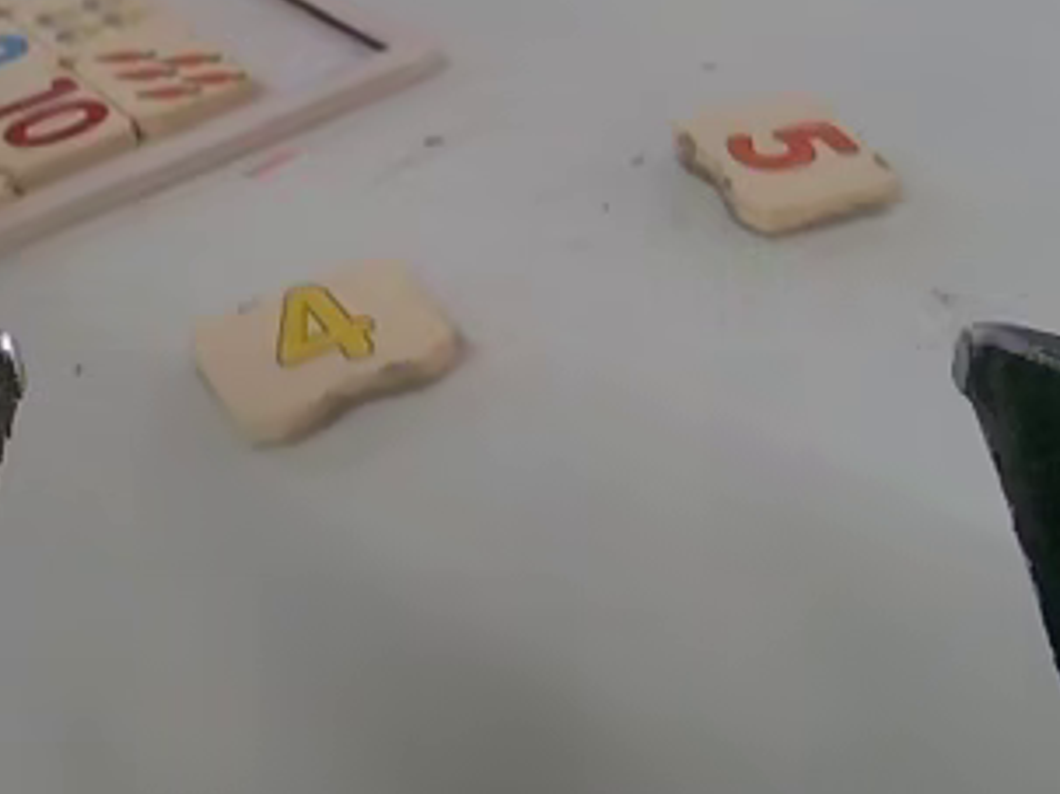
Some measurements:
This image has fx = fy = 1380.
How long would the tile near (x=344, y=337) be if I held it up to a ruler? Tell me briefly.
Best guess, 37 mm.
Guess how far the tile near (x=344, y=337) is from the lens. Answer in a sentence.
The depth is 208 mm.
